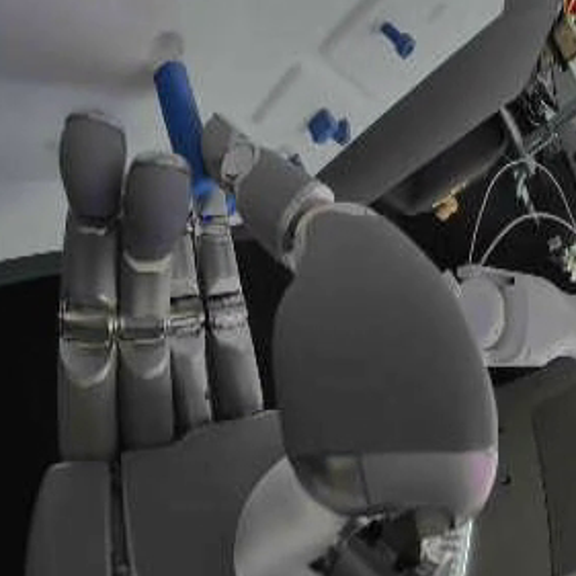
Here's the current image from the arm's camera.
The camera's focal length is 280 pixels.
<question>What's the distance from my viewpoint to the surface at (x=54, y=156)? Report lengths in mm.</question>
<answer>It's about 112 mm away.</answer>
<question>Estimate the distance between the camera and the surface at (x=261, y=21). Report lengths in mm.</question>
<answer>Depth: 118 mm.</answer>
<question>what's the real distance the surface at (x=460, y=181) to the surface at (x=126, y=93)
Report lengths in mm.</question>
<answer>Somewhere around 1460 mm.</answer>
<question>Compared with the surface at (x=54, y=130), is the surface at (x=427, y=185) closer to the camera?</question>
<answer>no</answer>
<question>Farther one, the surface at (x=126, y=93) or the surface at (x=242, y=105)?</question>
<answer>The surface at (x=242, y=105) is deeper.</answer>
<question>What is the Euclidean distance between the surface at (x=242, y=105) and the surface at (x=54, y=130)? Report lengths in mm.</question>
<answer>roughly 122 mm</answer>
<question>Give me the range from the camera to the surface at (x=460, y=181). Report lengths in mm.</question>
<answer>Around 1178 mm.</answer>
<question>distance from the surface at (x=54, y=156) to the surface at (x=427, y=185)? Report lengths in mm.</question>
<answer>Somewhere around 1430 mm.</answer>
